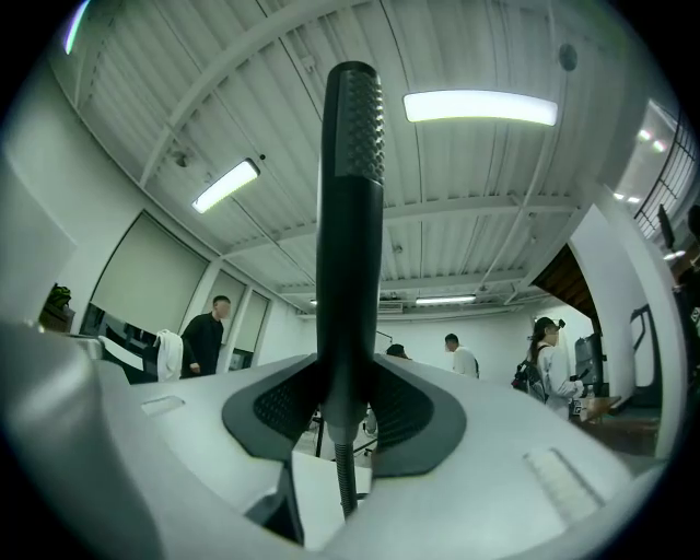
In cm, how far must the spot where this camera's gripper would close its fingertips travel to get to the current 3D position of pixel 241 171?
165.6

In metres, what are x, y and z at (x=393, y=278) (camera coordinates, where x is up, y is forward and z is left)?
(-0.072, 3.118, -0.857)

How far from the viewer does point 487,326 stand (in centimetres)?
326.9

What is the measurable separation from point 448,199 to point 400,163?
26.26 inches

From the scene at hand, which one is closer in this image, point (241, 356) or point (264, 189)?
point (264, 189)

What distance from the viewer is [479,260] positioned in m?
2.332

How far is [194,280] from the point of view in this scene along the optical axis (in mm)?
2389

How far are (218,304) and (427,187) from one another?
2.553 metres

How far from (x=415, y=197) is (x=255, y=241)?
2.363 metres

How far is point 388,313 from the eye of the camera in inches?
154.49

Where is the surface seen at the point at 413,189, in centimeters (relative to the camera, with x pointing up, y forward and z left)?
(87.4, 153.0, -67.2)

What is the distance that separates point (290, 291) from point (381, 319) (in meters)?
2.450

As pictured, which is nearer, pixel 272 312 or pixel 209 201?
pixel 209 201

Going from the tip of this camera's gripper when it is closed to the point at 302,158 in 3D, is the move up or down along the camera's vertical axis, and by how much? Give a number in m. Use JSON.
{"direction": "up", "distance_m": 1.157}

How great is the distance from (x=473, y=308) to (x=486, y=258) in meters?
1.724

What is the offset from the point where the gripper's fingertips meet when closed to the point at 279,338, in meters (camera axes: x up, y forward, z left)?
(-1.634, 3.909, 1.817)

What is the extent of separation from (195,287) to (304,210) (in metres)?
2.552

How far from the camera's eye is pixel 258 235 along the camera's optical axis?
240.5cm

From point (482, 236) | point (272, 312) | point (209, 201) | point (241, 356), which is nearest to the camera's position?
point (209, 201)

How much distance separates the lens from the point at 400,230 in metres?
2.054

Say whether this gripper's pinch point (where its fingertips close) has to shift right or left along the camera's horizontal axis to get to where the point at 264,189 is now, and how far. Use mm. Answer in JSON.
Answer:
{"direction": "left", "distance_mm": 969}

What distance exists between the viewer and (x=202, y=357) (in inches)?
49.34

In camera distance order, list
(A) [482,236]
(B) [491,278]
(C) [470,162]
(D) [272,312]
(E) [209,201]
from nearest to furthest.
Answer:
(C) [470,162]
(E) [209,201]
(A) [482,236]
(B) [491,278]
(D) [272,312]

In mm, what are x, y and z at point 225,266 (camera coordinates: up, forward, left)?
(168, 2907, 2491)

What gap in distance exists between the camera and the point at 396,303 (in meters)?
3.665

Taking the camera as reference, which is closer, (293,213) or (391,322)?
(293,213)

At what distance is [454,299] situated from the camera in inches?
109.02
